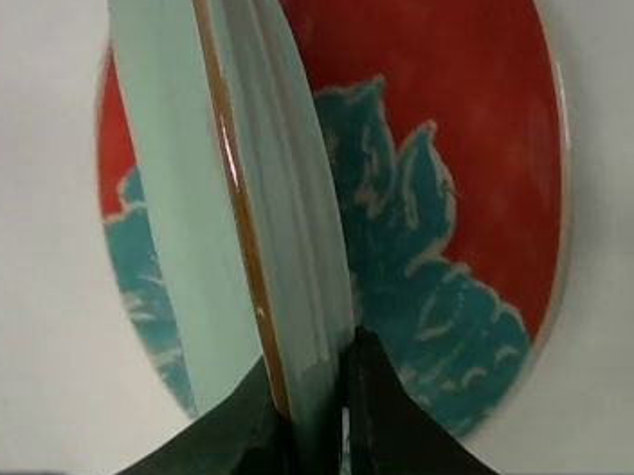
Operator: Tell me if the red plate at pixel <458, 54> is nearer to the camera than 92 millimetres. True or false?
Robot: False
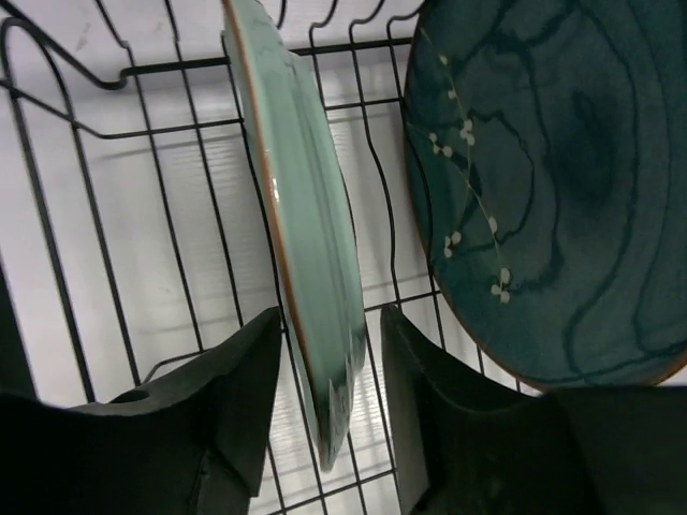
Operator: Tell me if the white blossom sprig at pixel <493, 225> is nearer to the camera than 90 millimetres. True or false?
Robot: False
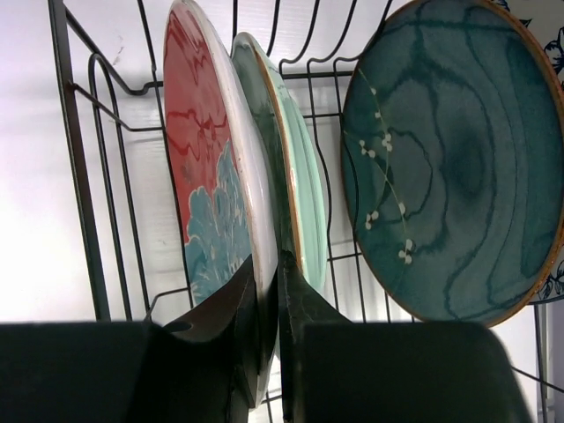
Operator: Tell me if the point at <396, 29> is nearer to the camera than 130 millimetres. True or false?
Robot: False
